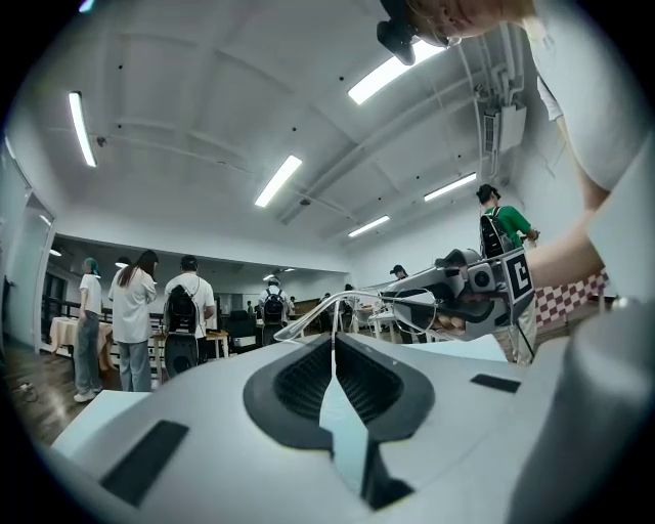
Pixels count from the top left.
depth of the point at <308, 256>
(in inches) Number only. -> 182.0
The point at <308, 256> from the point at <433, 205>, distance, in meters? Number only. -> 3.999
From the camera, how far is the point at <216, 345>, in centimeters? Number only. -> 218.1
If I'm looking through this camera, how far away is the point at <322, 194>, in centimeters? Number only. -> 347.3
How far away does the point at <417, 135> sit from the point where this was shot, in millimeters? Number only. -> 2176
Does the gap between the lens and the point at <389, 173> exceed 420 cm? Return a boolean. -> false
